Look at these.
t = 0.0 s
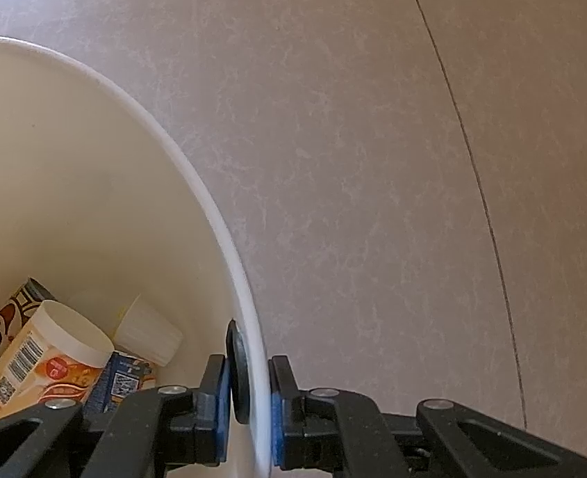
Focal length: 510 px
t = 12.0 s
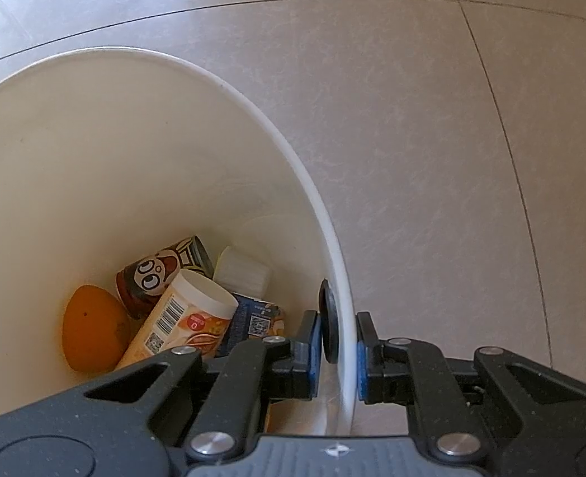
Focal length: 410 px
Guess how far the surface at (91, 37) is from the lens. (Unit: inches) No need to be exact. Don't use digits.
Fifteen inches
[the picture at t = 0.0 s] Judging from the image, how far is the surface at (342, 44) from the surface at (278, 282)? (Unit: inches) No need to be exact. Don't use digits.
Eight inches
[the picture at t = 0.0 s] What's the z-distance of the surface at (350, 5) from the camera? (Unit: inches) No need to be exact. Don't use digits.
Sixteen inches
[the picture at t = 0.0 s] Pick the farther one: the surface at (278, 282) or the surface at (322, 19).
The surface at (322, 19)
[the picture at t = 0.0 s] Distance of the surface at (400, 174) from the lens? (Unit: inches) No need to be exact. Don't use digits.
Fourteen inches
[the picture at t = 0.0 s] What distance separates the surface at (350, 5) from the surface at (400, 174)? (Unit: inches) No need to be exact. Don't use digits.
Six inches
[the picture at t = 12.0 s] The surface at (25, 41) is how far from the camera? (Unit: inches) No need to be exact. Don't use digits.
Fifteen inches
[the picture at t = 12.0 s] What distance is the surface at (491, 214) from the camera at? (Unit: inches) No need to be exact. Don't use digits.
Fourteen inches
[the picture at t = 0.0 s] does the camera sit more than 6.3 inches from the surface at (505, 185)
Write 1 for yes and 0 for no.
1
